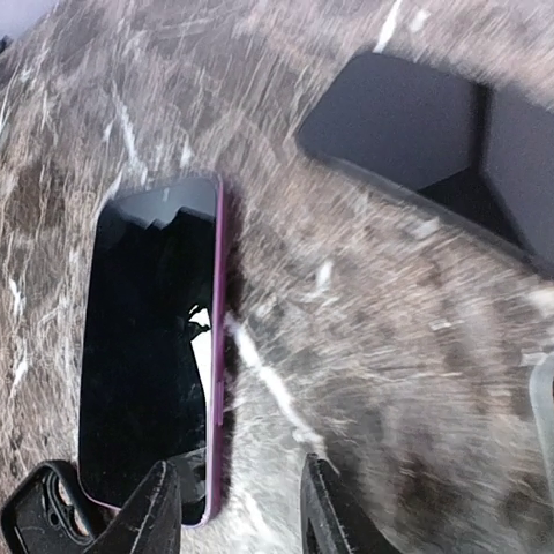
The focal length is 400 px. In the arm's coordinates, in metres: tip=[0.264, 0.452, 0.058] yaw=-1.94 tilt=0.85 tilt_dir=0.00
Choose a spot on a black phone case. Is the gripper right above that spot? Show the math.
Black phone case: at (46, 518)
Where the gripper would land: (285, 459)
Error right in the image ≈ -0.126 m
Error up in the image ≈ -0.046 m
Image right, in the arm's axes = (cos(yaw), sin(yaw)) = (cos(-1.94), sin(-1.94)) = (-0.361, -0.933)
Image up, in the arm's axes = (-sin(yaw), cos(yaw)) = (0.933, -0.361)
Move = error right · image right + error up · image up = -0.126 · (-0.361, -0.933) + (-0.046) · (0.933, -0.361) = (0.003, 0.134) m
Target = tip + move = (0.264, 0.452) + (0.003, 0.134) = (0.267, 0.586) m
Length of the move = √(0.003² + 0.134²) = 0.134 m
Lined up (within 0.02 m)? 0.134 ≥ 0.02, so no
